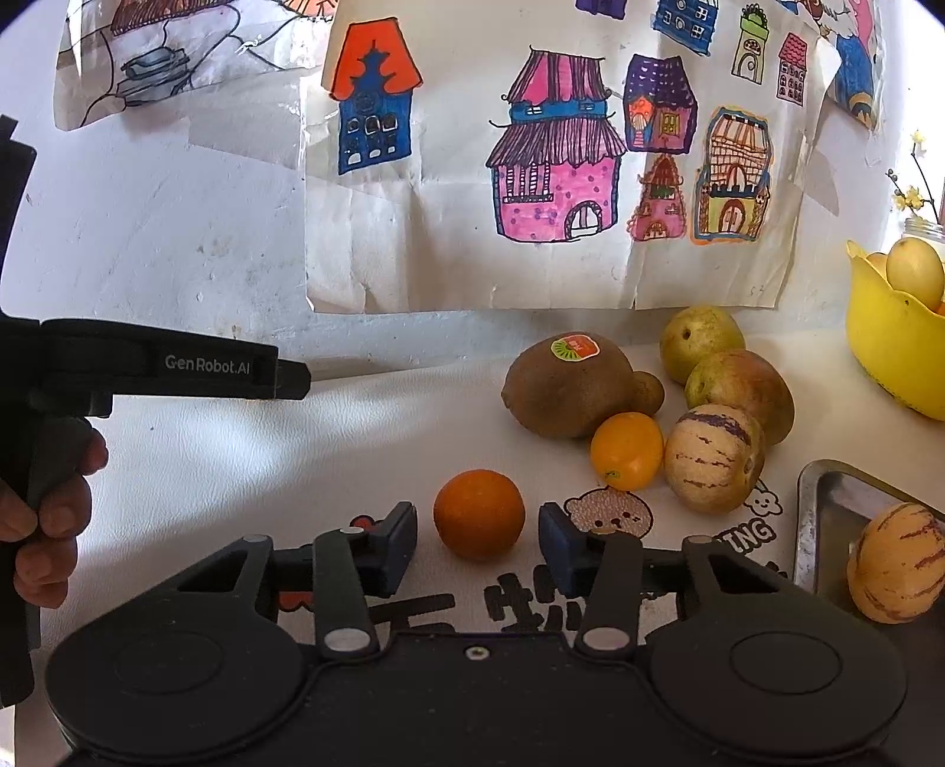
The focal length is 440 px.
If the striped melon at (715, 456) were pushed toward the left edge of the photo, would it get horizontally farther from the big kiwi at (567, 390)?
No.
A tool is carried from the round orange at (478, 513) straight over to the small yellow-orange fruit at (628, 450). Does it head right or left in the picture?
Right.
In a top-to-bottom list of what's in the photo, would the striped melon at (715, 456) be placed after the house drawings at (556, 170)?
Yes.
Is it untrue that the striped melon at (715, 456) is not left of the round orange at (478, 513)?
No.
In OpenGL-style texture coordinates with v = 0 at the bottom of the image, which has the greater v, the big kiwi at (567, 390) or the round orange at (478, 513)?
The big kiwi.
